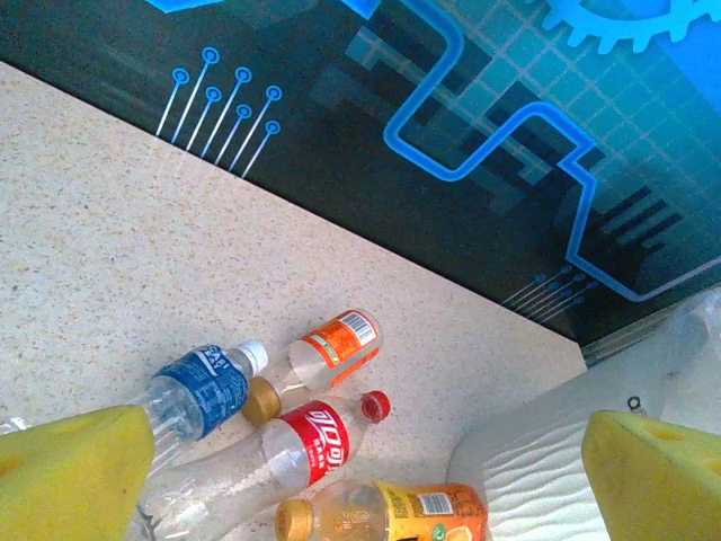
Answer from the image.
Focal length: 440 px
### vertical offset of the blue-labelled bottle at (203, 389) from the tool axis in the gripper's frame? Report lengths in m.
down by 0.149m

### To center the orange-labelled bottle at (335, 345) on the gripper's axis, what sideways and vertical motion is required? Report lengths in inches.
left by 1.2in, then down by 7.2in

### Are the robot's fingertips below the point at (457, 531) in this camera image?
no

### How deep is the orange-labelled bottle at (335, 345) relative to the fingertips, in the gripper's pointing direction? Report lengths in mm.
274mm

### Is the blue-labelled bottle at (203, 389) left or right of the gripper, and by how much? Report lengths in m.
left by 0.119m

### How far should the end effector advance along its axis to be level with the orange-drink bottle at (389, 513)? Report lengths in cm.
15.9cm

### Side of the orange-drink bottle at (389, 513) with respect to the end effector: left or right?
right

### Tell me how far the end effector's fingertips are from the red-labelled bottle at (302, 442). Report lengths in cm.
27.5cm

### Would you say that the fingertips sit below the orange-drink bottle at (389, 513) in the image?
no

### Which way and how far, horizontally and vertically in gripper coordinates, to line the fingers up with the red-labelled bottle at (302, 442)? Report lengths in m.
left by 0.050m, then down by 0.204m

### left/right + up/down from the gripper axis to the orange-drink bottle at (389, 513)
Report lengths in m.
right by 0.019m, then down by 0.265m

